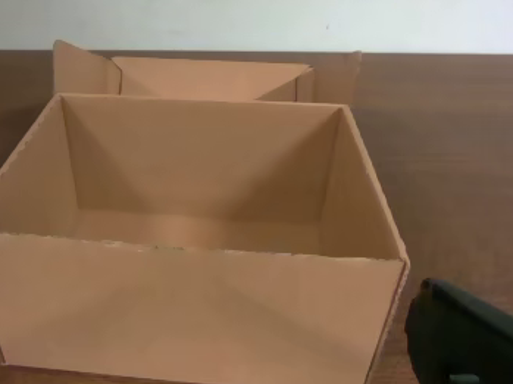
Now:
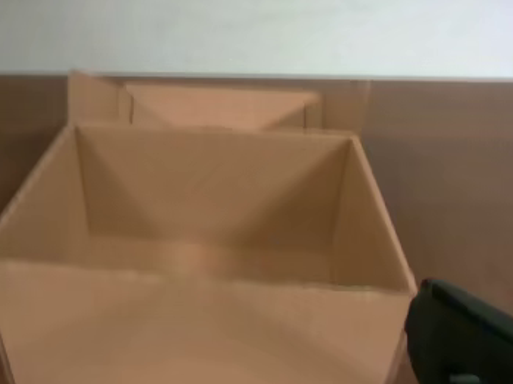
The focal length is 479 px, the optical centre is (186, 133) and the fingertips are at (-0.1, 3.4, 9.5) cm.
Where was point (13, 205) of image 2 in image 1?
out of view
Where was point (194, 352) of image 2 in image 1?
[184, 324]
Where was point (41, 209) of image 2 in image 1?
[27, 181]
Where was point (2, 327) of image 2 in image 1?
out of view
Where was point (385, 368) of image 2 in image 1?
[374, 344]
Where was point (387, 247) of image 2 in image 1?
[378, 215]
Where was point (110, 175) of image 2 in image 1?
[98, 148]
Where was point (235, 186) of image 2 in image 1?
[225, 157]
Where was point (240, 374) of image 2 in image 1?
[230, 346]
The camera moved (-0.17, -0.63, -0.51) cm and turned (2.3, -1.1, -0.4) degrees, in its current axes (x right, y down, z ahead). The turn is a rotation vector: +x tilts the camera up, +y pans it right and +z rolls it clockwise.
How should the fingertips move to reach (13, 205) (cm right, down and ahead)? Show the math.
Same point in image 1: out of view, so can't triangulate
Depth ~ 24.3 cm
Right of the camera = (x - centre x) * depth / focal length = (13 - 186) * 24.3 / 479 = -8.8 cm
Down from the camera = (y - centre y) * depth / focal length = (205 - 133) * 24.3 / 479 = 3.7 cm
Offset = (right, down, depth) - fingertips = (-8.8, 3.7, 24.3) - (-0.1, 3.4, 9.5) = (-8.7, 0.3, 14.8) cm
Would closing now pinch that exact spot? no
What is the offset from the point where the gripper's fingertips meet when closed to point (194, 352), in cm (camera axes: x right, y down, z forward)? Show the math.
Same point in image 1: (184, 324)
Lens distortion: small
With the camera's turn undone = (184, 324) rotated by (-2.3, 1.1, 0.4) degrees = (192, 347)
Disparity in y = 347 - 352 = -5 px, too small to triangulate
Depth ~ 22.9 cm
Right of the camera = (x - centre x) * depth / focal length = (194 - 186) * 22.9 / 479 = 0.4 cm
Down from the camera = (y - centre y) * depth / focal length = (352 - 133) * 22.9 / 479 = 10.5 cm
Offset = (right, down, depth) - fingertips = (0.4, 10.5, 22.9) - (-0.1, 3.4, 9.5) = (0.5, 7.1, 13.4) cm
Would closing now pinch that exact spot? no
